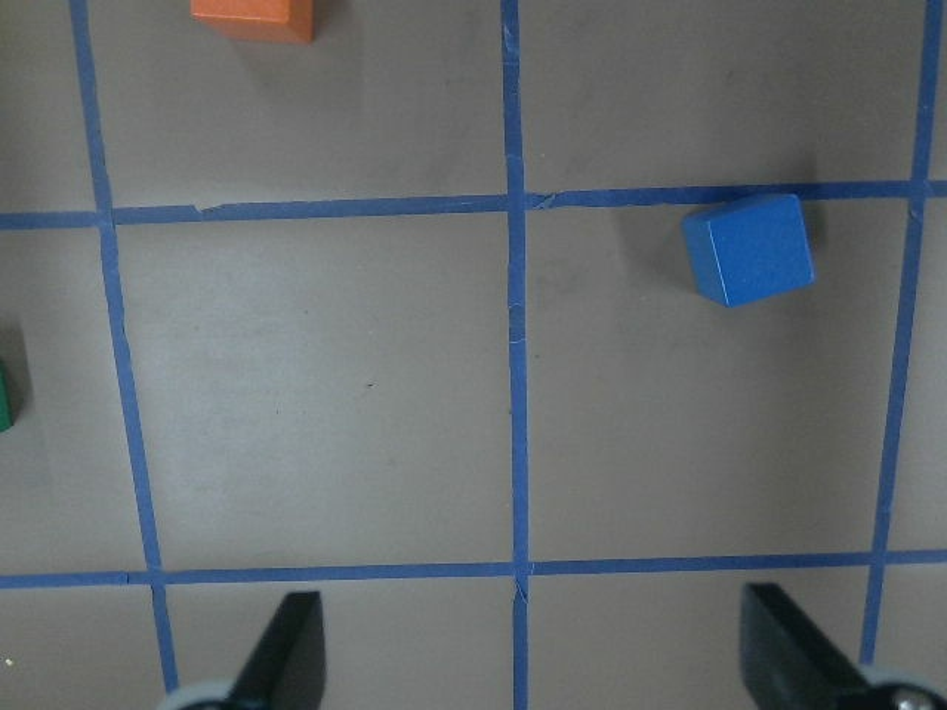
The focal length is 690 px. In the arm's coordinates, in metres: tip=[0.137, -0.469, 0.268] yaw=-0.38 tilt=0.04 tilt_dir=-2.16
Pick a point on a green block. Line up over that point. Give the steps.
Green block: at (5, 400)
Spot straight below the gripper: (500, 380)
Error right in the image ≈ -0.311 m
Error up in the image ≈ -0.005 m
Image right, in the arm's axes = (cos(yaw), sin(yaw)) = (cos(-0.38), sin(-0.38)) = (0.929, -0.371)
Image up, in the arm's axes = (-sin(yaw), cos(yaw)) = (0.371, 0.929)
Move = error right * image right + error up * image up = -0.311 * (0.929, -0.371) + (-0.005) * (0.371, 0.929) = (-0.291, 0.111) m
Target = tip + move = (0.137, -0.469) + (-0.291, 0.111) = (-0.154, -0.358) m
Length of the move = sqrt((-0.291)^2 + 0.111^2) = 0.311 m
Already lined up (within 0.02 m)? 0.311 >= 0.02, so no
